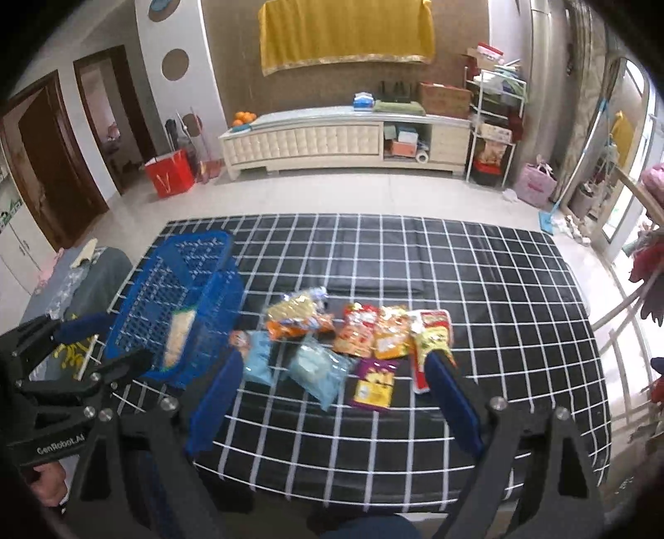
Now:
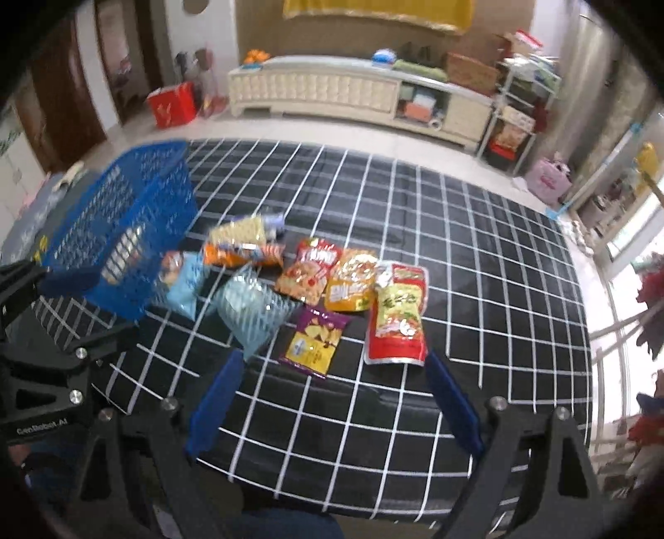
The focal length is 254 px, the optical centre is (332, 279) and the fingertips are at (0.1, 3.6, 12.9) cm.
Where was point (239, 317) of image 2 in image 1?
[314, 378]
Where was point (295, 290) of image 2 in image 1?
[351, 348]
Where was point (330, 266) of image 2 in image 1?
[373, 324]
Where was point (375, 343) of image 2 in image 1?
[420, 377]
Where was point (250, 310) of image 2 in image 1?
[322, 371]
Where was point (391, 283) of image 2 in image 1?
[423, 329]
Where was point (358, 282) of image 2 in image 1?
[397, 333]
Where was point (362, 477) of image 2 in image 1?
[429, 478]
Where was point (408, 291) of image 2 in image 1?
[437, 332]
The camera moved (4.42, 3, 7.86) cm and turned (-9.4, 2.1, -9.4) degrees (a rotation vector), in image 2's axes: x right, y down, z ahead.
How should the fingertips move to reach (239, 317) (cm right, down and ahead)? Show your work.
Match in image 1: (314, 378)
Lens distortion: small
With the camera's turn undone = (314, 378) rotated by (9.4, -2.1, 9.4) degrees = (294, 328)
Parallax in x = 294 - 239 = 55 px
Pixels from centre = 294 - 332 = -38 px
Depth = (focal length * move right - pixels from centre * move ahead) / parallax = (254 * 4.42 - (-38) * 7.86) / 55 = (1122.68 - (-298.68)) / 55 = 1421.36 / 55 = 25.8 cm
Right of the camera: about -10.0 cm
Down from the camera: about 4.1 cm
Offset = (right, down, depth) - fingertips = (-10.0, 4.1, 25.8) - (0.1, 3.6, 12.9) = (-10.1, 0.5, 12.9) cm
Is that point where the fingertips would close? no
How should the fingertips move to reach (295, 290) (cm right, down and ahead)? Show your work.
Match in image 1: (351, 348)
Lens distortion: small
With the camera's turn undone = (351, 348) rotated by (9.4, -2.1, 9.4) degrees = (333, 306)
Parallax in x = 333 - 295 = 38 px
Pixels from centre = 333 - 332 = 1 px
Depth = (focal length * move right - pixels from centre * move ahead) / parallax = (254 * 4.42 - 1 * 7.86) / 38 = (1122.68 - 7.86) / 38 = 1114.82 / 38 = 29.3 cm
Right of the camera = (x - centre x) * depth / focal length = (295 - 332) * 29.3 / 254 = -4.3 cm
Down from the camera = (y - centre y) * depth / focal length = (290 - 279) * 29.3 / 254 = 1.3 cm
Offset = (right, down, depth) - fingertips = (-4.3, 1.3, 29.3) - (0.1, 3.6, 12.9) = (-4.4, -2.3, 16.4) cm
Is that point where the fingertips would close? no
